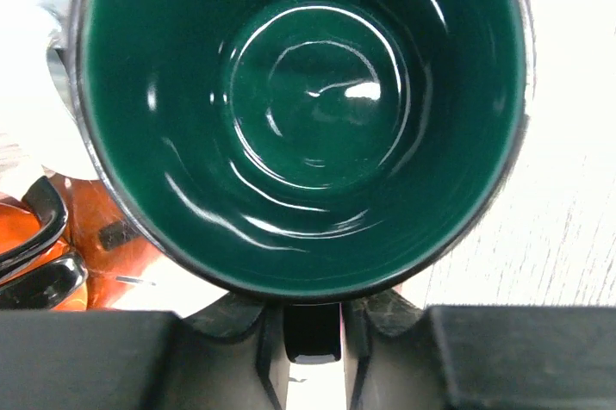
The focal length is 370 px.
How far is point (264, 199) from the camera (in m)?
0.12
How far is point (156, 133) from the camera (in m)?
0.10
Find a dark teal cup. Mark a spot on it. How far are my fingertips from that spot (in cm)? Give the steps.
Where the fingertips would meet: pixel (316, 253), depth: about 14.9 cm
Dark teal cup: pixel (301, 125), depth: about 13.2 cm
Ahead = object depth - fingertip depth = 13.2 - 14.9 = -1.7 cm
Right of the fingertips: about -0.5 cm
Down from the fingertips: about -4.8 cm
Distance = sqrt(ahead^2 + right^2 + down^2) = sqrt((-1.7)^2 + (-0.5)^2 + (-4.8)^2) = 5.1 cm
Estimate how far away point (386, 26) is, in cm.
12.4
